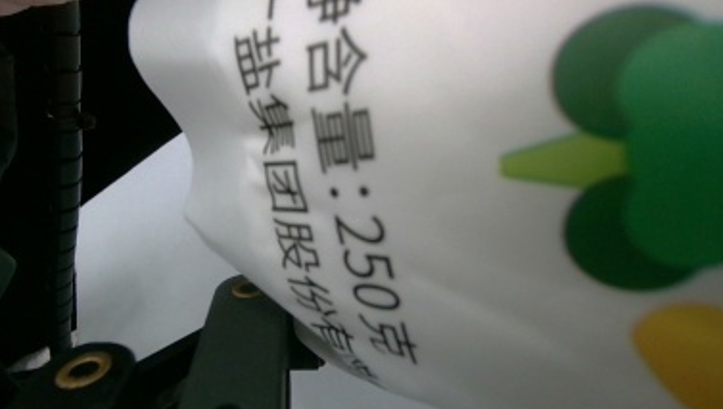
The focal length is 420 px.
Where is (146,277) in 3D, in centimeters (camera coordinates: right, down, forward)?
(-13.8, 4.7, 26.3)

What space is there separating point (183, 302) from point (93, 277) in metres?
0.103

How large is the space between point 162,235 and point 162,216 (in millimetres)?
22

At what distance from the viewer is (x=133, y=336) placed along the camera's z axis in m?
0.232

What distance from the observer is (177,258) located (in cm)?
26.3

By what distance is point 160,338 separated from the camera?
0.223 meters

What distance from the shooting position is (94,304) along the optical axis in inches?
10.49

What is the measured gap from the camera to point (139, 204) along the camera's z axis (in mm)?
329

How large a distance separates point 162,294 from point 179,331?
0.036 metres

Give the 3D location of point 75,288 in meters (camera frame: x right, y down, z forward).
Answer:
(-0.202, 0.060, 0.287)

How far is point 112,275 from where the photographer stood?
0.280m

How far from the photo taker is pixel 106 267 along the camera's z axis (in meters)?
0.288

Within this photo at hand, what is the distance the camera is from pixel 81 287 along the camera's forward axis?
0.286 meters

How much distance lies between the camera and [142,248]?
0.286 meters

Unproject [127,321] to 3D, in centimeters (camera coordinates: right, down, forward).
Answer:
(-13.9, 7.0, 24.3)
